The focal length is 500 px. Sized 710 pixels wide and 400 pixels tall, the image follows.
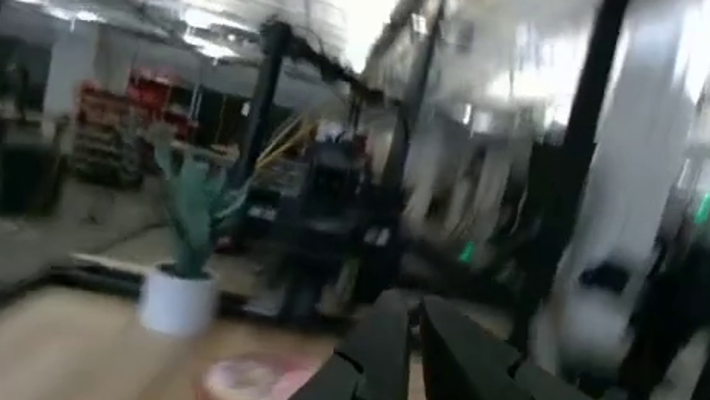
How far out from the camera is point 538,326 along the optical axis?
84.2 cm

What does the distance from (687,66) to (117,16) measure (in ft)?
14.637

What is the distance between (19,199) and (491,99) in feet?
13.470

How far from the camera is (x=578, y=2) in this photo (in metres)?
3.521

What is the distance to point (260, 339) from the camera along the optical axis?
2.490 ft

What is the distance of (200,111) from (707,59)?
3941 mm

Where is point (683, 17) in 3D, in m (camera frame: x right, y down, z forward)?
(2.073, -1.151, 3.099)

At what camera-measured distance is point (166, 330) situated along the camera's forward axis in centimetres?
70.9

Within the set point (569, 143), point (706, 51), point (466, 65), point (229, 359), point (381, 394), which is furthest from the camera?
point (466, 65)

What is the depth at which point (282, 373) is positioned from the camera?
597 mm

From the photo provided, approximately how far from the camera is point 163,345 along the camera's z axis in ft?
2.183

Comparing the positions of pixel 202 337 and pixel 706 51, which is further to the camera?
pixel 706 51

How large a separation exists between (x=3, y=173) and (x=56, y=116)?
653 millimetres

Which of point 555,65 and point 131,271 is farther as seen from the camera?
point 555,65

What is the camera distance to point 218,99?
4614 millimetres

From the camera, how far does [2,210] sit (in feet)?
14.268

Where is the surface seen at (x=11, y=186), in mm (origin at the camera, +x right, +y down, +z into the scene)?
(-2963, -109, 4387)

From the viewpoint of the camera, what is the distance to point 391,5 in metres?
4.089

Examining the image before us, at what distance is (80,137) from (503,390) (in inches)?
205.70

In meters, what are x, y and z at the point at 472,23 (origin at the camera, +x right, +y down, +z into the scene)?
(0.926, -1.379, 3.943)

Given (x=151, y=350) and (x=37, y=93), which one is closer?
(x=151, y=350)

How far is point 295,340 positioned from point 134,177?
4387 millimetres

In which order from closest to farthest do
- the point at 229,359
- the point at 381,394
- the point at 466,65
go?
the point at 381,394 < the point at 229,359 < the point at 466,65
